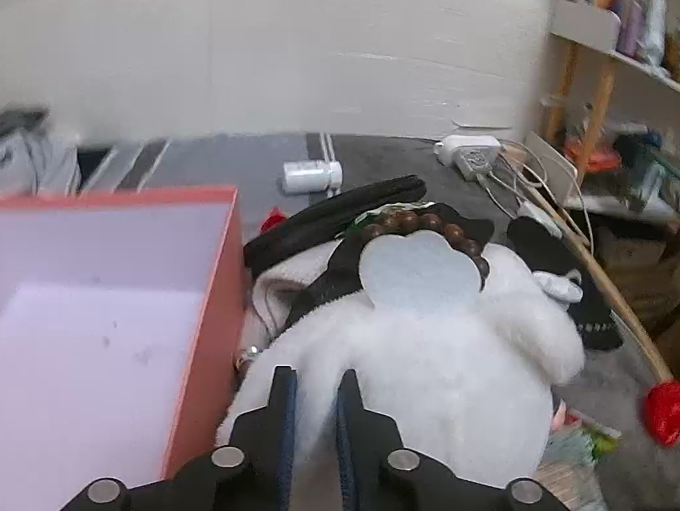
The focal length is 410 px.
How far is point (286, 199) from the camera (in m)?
0.510
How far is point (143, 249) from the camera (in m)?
0.356
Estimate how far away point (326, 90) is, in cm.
69.3
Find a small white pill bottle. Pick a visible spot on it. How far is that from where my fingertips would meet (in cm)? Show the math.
Where the fingertips would meet: at (308, 383), depth: about 13.1 cm
Small white pill bottle: at (312, 176), depth: about 52.8 cm
Forward = object depth - fingertip depth = 52.8 - 13.1 = 39.7 cm
Right of the fingertips: about 0.5 cm
Down from the fingertips: about -16.9 cm
Straight-line distance = sqrt(forward^2 + right^2 + down^2) = sqrt(39.7^2 + 0.5^2 + (-16.9)^2) = 43.2 cm
